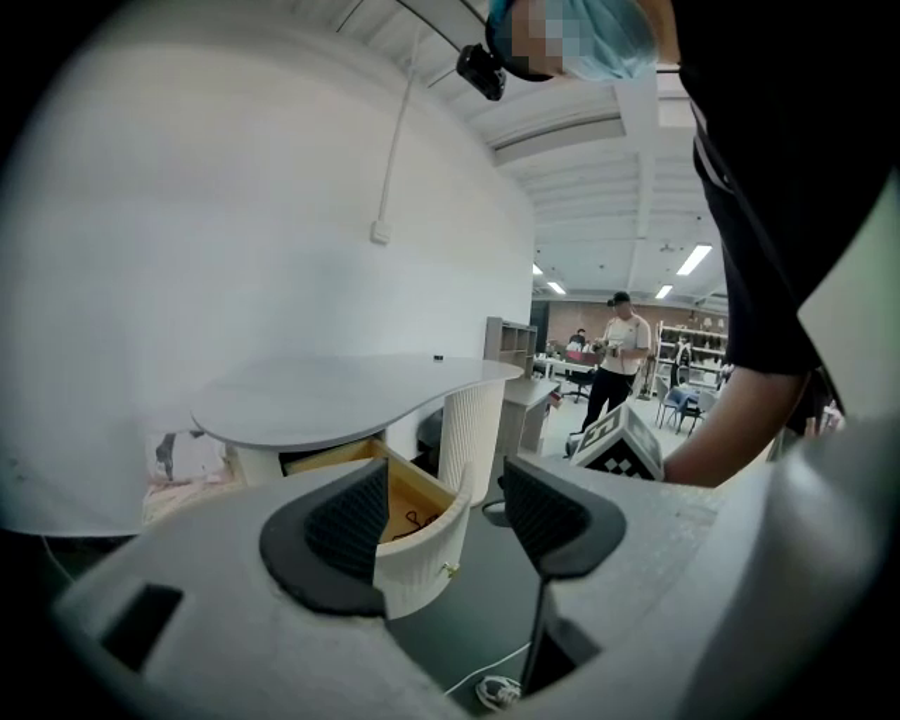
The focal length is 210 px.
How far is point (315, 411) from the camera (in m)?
0.330
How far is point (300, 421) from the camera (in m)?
0.288
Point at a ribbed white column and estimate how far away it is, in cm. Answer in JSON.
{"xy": [473, 408], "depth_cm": 90.4}
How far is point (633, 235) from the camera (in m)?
2.242
